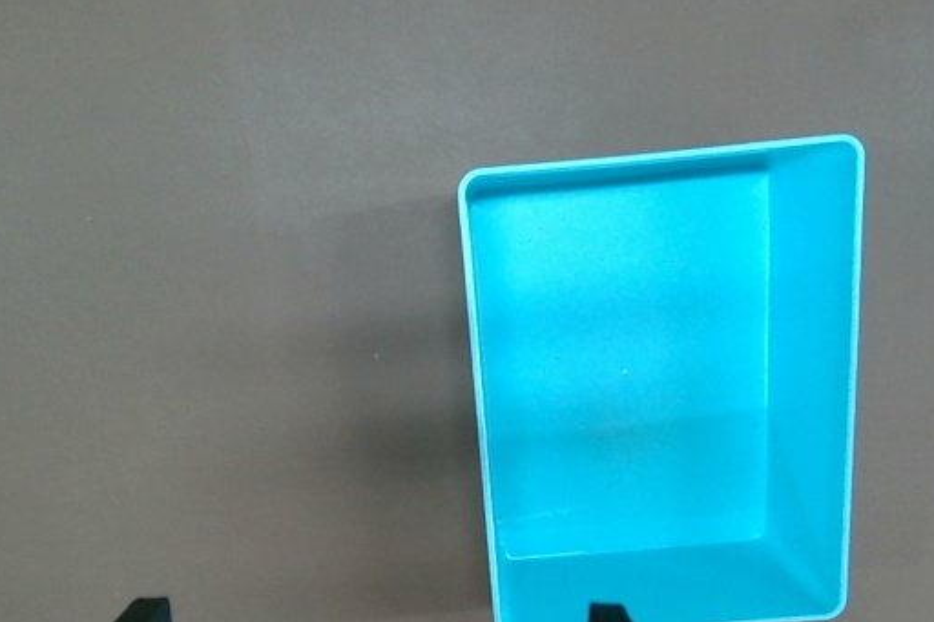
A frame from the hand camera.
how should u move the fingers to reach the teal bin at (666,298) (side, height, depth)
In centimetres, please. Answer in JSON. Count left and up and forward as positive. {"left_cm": -19.0, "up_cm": 6.6, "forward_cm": 37.6}
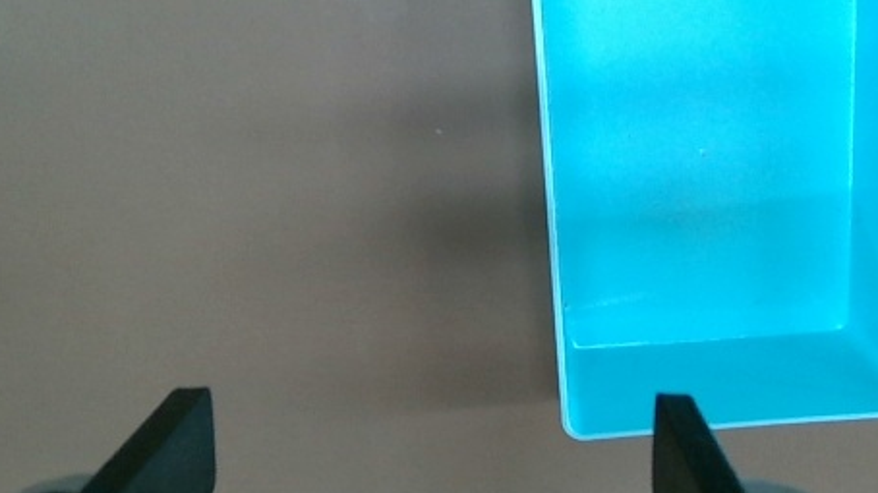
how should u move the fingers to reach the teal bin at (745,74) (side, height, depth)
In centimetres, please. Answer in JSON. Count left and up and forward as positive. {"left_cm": -19.6, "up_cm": 6.3, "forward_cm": 37.7}
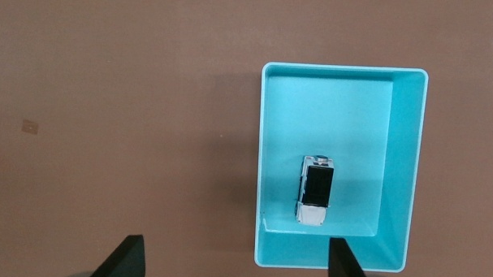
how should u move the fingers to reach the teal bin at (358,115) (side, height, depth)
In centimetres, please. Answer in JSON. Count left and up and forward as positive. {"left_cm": -19.0, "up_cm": 4.1, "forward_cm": 40.2}
